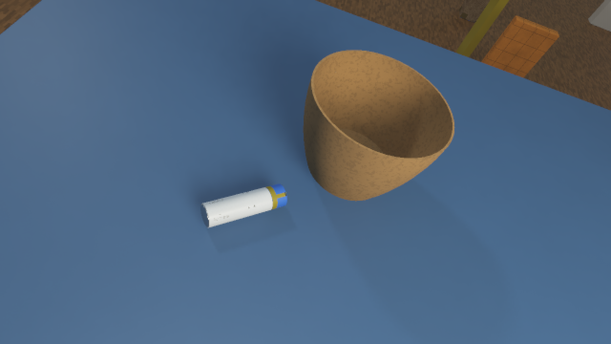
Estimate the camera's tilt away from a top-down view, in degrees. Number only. 41
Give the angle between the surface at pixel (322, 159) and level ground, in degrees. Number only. 76
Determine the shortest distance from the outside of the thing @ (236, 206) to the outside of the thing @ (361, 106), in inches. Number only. 1.0
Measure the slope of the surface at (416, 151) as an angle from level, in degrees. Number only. 75
